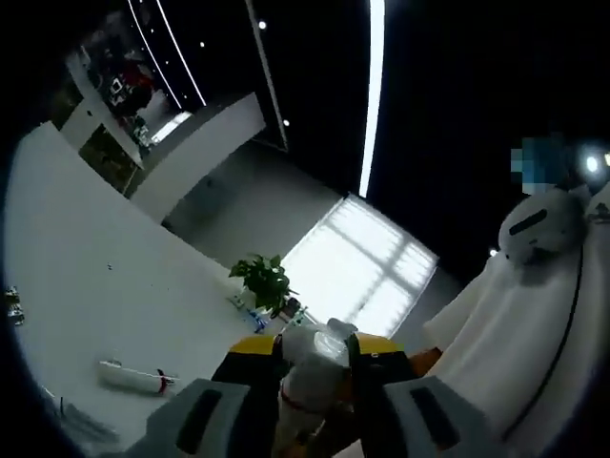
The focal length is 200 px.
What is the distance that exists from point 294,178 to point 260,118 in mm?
1147

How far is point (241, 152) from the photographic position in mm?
3490

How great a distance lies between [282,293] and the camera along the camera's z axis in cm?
112.3

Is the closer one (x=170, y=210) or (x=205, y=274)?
(x=205, y=274)

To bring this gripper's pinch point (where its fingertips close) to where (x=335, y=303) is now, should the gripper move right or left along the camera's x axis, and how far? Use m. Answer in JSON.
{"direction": "right", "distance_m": 0.269}

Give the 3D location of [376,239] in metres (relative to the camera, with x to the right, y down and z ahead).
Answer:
(0.878, -0.031, 2.753)

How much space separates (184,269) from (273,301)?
0.509 metres

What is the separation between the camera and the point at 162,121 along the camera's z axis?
12.202ft

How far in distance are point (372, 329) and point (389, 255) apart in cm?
103.6

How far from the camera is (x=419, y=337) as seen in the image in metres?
2.177

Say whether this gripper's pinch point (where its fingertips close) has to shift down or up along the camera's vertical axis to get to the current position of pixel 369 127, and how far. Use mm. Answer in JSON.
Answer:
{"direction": "up", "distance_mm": 1126}

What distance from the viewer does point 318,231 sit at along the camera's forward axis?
9.336ft

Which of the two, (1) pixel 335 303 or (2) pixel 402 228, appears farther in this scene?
(2) pixel 402 228

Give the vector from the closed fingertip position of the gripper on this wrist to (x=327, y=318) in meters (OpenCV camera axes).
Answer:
(0.171, 0.887, 2.242)

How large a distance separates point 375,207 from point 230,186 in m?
2.413

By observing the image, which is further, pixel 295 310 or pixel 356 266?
pixel 356 266

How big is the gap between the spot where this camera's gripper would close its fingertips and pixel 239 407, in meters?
0.081

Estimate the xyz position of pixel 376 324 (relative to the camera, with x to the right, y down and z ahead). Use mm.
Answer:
(794, 1038, 2298)

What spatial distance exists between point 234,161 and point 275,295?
3194mm

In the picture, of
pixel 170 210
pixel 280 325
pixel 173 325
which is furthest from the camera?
pixel 170 210

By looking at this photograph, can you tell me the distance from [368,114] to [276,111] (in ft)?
5.088

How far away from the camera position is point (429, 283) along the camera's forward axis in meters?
2.459

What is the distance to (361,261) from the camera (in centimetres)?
263.9

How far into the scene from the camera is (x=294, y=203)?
2991mm

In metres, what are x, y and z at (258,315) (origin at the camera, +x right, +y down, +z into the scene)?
(-0.292, 0.388, 0.995)

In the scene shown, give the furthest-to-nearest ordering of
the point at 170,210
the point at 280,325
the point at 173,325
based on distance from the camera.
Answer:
the point at 170,210, the point at 280,325, the point at 173,325

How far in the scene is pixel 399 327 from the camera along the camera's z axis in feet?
7.409
